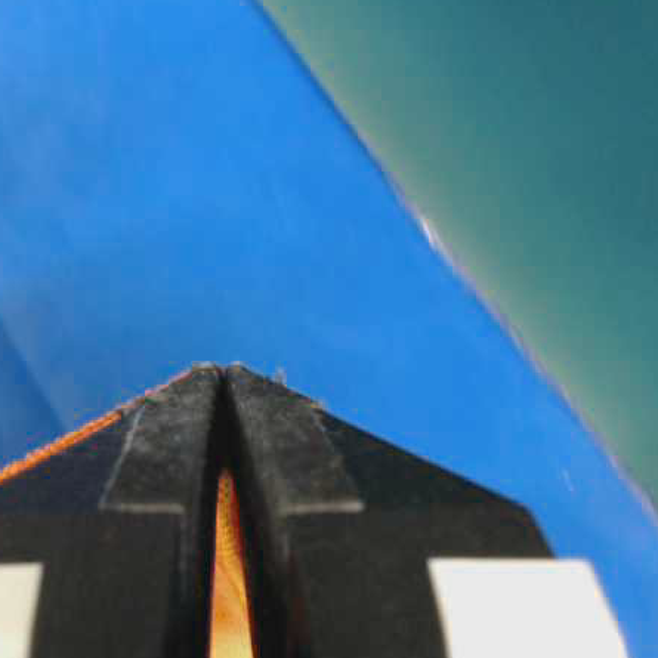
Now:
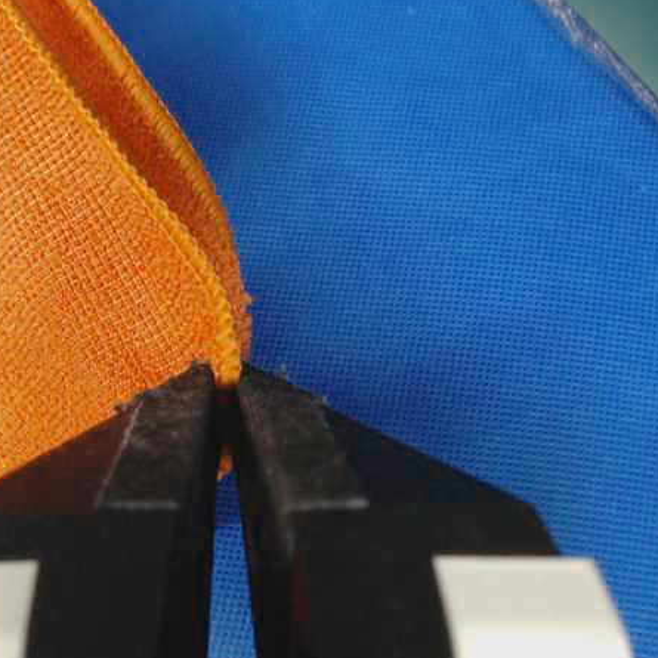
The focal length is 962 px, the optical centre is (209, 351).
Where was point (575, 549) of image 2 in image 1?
hidden
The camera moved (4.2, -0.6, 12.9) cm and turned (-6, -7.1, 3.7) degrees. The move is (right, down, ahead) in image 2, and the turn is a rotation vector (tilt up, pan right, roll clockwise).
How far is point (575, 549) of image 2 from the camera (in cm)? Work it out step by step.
Match in image 1: hidden, so can't triangulate
Estimated depth ≈ 19.1 cm
